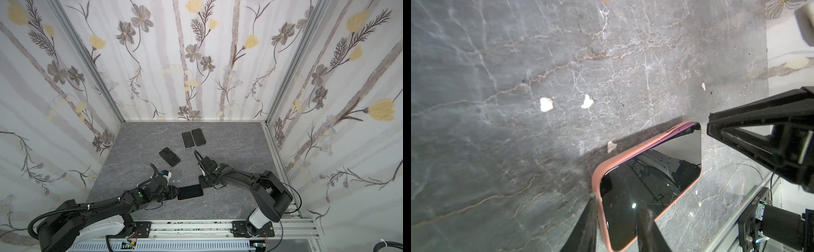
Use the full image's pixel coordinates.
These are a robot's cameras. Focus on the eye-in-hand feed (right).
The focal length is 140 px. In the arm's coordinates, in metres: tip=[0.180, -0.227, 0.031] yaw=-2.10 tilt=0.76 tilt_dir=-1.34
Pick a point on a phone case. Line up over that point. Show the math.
Phone case: at (595, 185)
Going straight down, the gripper lands at: (606, 198)
Offset right in the image ≈ -0.006 m
Offset up in the image ≈ 0.009 m
Image right, in the arm's axes = (cos(yaw), sin(yaw)) = (cos(-2.10), sin(-2.10)) = (-0.505, -0.863)
Image up, in the arm's axes = (-sin(yaw), cos(yaw)) = (0.863, -0.505)
Move = offset right × image right + offset up × image up = -0.006 × (-0.505, -0.863) + 0.009 × (0.863, -0.505) = (0.011, 0.001) m
New position = tip + move = (0.180, -0.227) + (0.011, 0.001) = (0.191, -0.226) m
Distance to move = √(0.011² + 0.001²) = 0.011 m
Lined up before the move (within 0.02 m)? 0.011 < 0.02, so yes
